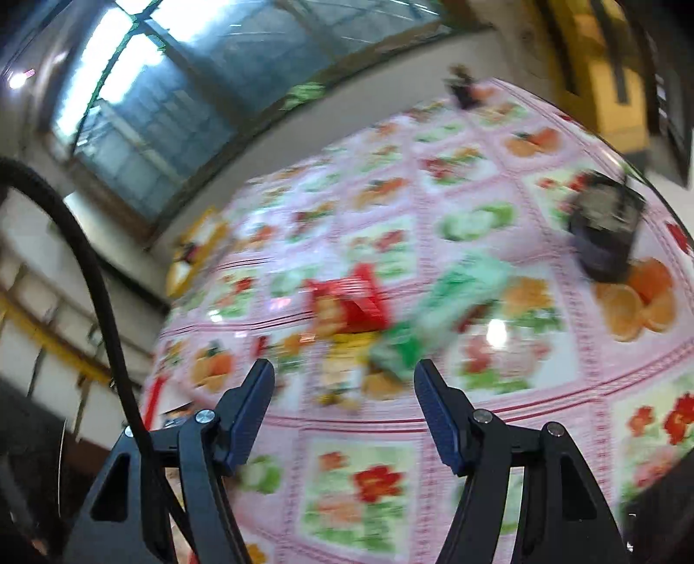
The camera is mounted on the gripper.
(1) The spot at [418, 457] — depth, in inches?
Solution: Approximately 6.1 in
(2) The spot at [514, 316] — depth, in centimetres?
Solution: Approximately 17.1 cm
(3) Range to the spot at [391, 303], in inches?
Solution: Approximately 9.7 in
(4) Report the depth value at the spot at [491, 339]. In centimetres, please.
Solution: Approximately 17.3 cm
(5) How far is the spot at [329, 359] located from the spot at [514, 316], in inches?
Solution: Approximately 6.2 in
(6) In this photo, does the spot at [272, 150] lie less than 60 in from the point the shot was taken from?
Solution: Yes
